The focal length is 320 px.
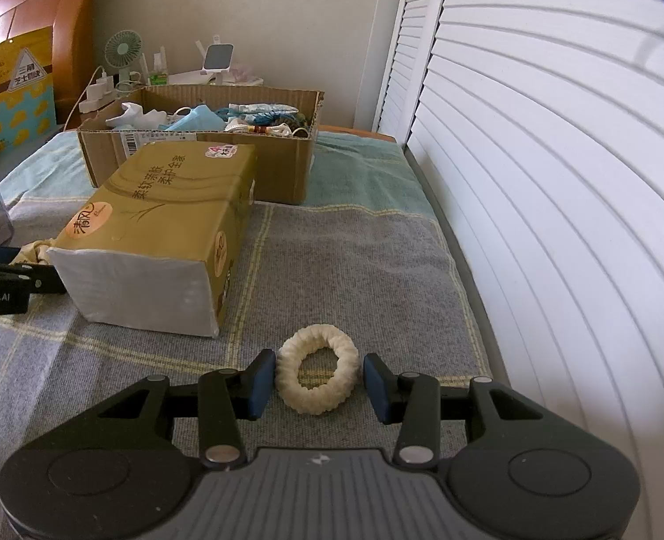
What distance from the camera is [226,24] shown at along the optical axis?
2.307 feet

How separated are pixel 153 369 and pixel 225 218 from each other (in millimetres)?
89

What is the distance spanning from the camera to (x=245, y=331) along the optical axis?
17.7cm

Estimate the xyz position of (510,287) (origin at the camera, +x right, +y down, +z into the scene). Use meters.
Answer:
(0.124, 0.011, 0.203)

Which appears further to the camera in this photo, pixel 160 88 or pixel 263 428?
pixel 160 88

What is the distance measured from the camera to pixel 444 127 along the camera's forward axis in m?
0.34

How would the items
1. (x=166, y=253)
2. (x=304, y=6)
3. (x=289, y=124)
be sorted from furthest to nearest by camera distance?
(x=304, y=6)
(x=289, y=124)
(x=166, y=253)

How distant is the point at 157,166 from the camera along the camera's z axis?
0.18m

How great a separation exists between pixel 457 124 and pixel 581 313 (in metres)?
0.24

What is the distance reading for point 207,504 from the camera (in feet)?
0.12

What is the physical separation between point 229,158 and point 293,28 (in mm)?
804

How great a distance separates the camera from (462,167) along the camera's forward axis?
0.29m

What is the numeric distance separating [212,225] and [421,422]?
127 mm

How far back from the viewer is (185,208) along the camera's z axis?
156 millimetres

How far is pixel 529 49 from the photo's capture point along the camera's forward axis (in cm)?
16.9

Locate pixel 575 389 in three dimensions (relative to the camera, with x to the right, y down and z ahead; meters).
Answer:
(0.128, 0.061, 0.128)

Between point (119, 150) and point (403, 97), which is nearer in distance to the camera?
point (119, 150)

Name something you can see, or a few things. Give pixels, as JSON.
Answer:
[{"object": "cream knitted hair ring", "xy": [317, 374]}]
